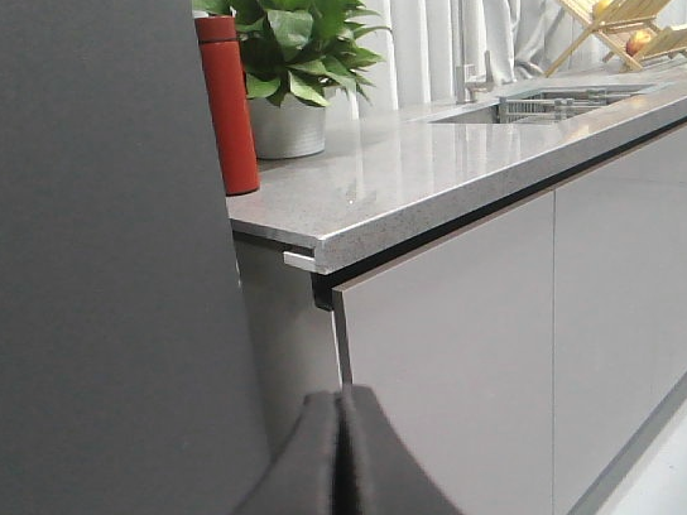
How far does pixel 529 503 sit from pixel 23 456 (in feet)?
3.07

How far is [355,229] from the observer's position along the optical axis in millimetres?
679

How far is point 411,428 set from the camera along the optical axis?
2.711 feet

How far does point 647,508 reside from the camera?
1428mm

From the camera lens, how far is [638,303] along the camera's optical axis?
1379 mm

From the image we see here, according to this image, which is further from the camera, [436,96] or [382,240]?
[436,96]

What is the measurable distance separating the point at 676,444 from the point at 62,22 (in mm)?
1717

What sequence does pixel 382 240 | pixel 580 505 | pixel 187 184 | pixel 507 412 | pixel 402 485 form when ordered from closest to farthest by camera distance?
1. pixel 402 485
2. pixel 187 184
3. pixel 382 240
4. pixel 507 412
5. pixel 580 505

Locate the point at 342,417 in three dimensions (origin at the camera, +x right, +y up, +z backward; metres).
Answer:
(0.000, -0.025, -0.099)

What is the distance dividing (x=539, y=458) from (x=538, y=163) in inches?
21.80

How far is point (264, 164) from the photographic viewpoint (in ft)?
3.59

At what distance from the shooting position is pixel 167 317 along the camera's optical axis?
54.8 centimetres

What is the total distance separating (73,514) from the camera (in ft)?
1.67

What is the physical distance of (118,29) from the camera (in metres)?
0.47

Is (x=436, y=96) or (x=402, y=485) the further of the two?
(x=436, y=96)

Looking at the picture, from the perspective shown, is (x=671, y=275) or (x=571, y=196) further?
(x=671, y=275)

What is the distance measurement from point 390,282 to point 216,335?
238 millimetres

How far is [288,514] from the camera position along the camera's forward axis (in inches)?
2.87

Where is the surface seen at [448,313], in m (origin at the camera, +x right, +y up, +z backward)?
(0.144, -0.077, -0.842)

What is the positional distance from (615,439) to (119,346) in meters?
1.26

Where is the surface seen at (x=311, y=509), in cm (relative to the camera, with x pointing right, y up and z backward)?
(-0.4, -3.0, -7.4)

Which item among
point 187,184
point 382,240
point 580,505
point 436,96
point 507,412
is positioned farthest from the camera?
point 436,96

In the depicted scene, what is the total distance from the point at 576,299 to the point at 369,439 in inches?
44.39
